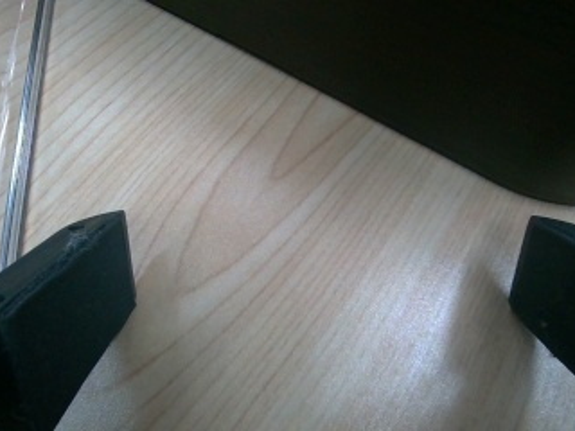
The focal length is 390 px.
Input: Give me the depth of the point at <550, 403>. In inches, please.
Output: approx. 3.4 inches
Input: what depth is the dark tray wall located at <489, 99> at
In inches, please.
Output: approx. 3.5 inches
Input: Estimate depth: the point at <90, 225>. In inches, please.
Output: approx. 2.9 inches
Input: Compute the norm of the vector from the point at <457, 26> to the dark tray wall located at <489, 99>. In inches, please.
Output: approx. 0.7 inches
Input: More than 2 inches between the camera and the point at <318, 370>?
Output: yep
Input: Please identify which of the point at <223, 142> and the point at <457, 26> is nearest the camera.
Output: the point at <457, 26>
